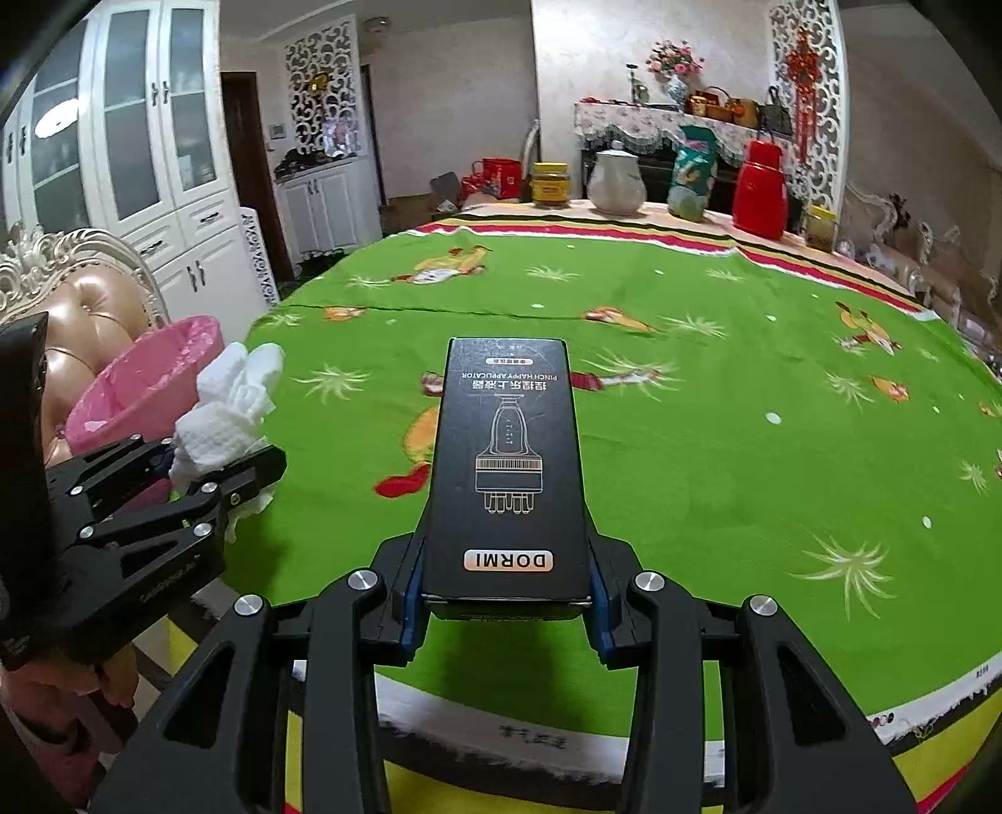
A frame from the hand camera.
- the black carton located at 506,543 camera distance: 8.4 cm
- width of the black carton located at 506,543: 3.7 cm
